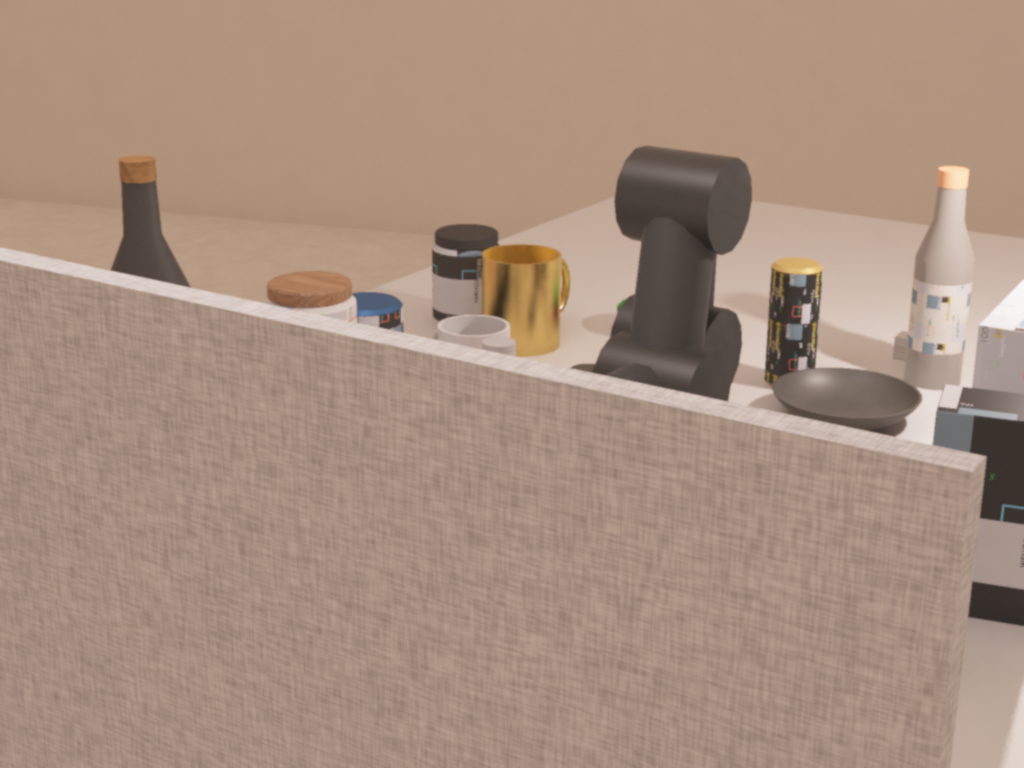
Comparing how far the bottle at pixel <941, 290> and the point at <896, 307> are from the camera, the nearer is the bottle at pixel <941, 290>.
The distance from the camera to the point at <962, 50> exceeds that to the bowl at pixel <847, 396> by 2.7 meters.
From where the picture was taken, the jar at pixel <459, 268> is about 1.8 meters away.
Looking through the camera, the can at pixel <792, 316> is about 1.6 meters away.
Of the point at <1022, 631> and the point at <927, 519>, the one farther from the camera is the point at <1022, 631>.
